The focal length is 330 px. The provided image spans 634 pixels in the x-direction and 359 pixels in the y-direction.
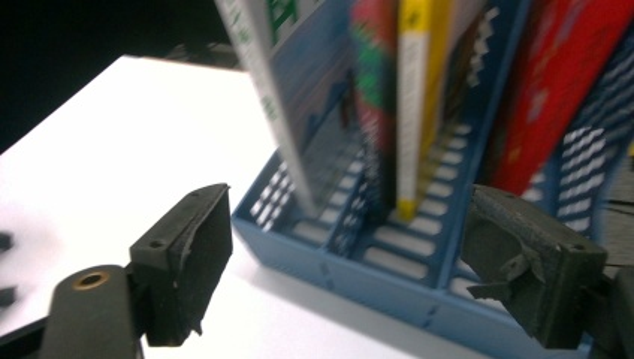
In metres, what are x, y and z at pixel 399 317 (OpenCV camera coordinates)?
(0.070, 0.115, 0.270)

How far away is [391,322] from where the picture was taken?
0.918 ft

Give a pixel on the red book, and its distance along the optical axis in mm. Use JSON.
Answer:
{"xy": [552, 89], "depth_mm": 156}

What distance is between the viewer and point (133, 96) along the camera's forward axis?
55.1 cm

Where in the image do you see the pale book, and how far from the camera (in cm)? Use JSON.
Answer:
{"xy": [269, 81], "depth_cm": 21.3}

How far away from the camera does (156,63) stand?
0.60 m

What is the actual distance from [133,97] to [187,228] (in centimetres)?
57.4

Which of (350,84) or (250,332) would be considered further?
(350,84)

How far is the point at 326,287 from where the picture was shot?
296 mm

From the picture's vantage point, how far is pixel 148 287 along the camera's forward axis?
6.5cm

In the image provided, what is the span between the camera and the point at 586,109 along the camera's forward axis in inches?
11.81

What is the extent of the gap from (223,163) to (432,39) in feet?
1.02

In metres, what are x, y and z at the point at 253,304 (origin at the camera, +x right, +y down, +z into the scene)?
(-0.060, 0.119, 0.309)

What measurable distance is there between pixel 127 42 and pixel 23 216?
46.92 inches

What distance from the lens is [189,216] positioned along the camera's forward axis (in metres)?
0.08

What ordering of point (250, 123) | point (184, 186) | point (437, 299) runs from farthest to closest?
point (250, 123) → point (184, 186) → point (437, 299)

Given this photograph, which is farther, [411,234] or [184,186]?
[184,186]

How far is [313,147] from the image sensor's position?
11.52 inches
